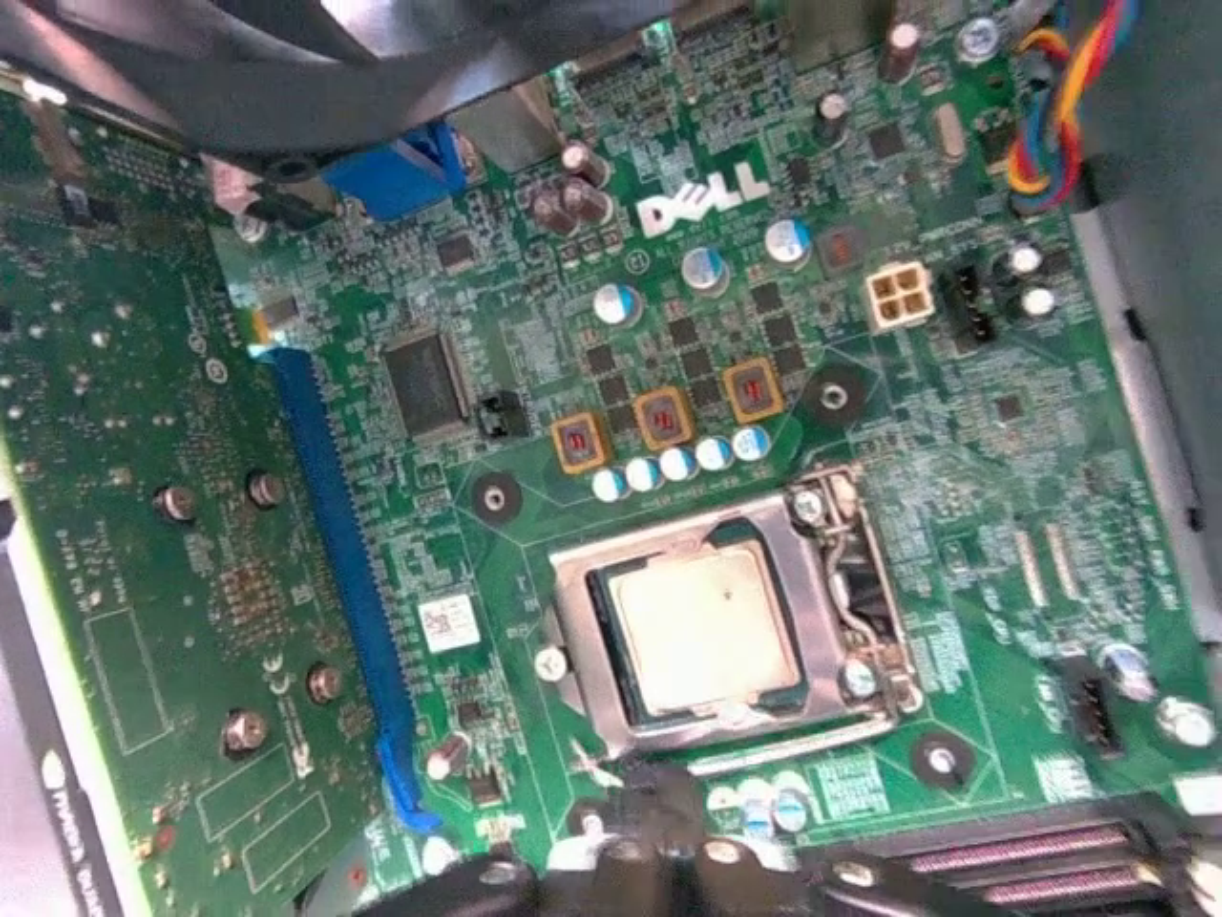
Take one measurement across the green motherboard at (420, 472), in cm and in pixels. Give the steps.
Real size ≈ 18.4 cm
Edges: (29, 518), (1120, 390)
Size in the image = sqrt((1120 - 29)^2 + (518 - 390)^2) = 1098 px
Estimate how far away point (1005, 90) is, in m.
0.14
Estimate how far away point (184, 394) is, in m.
0.14
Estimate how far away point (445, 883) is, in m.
0.09
